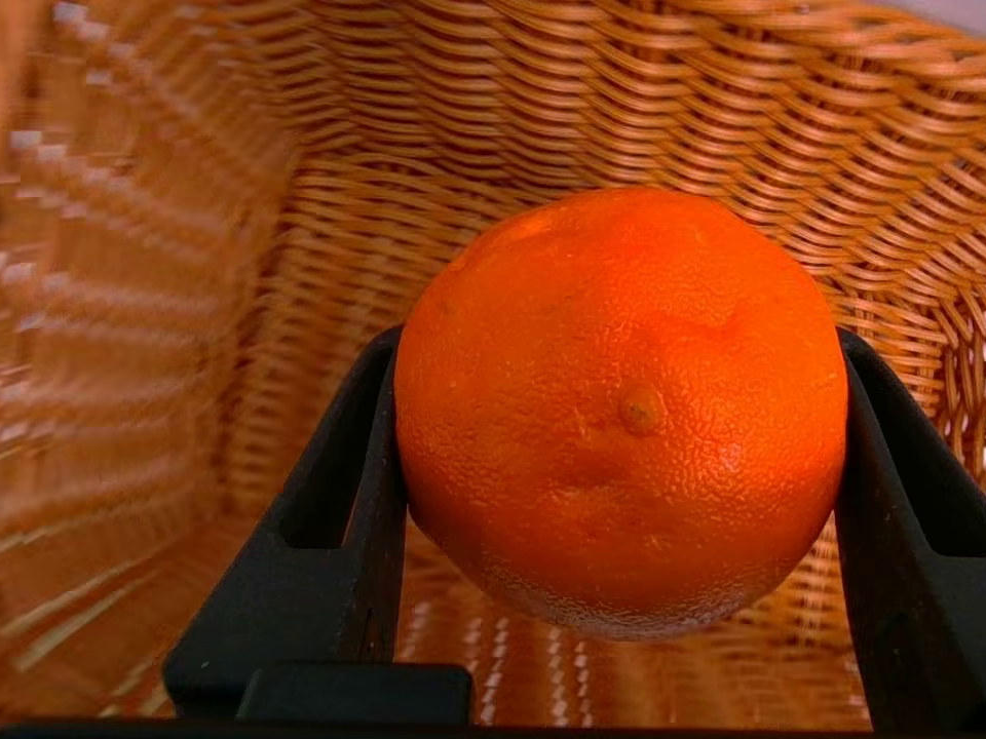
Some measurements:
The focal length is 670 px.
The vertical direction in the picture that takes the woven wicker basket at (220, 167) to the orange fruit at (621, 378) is down.
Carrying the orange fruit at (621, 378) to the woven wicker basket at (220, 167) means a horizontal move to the left in the frame.
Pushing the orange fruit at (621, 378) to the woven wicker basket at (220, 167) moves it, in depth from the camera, farther
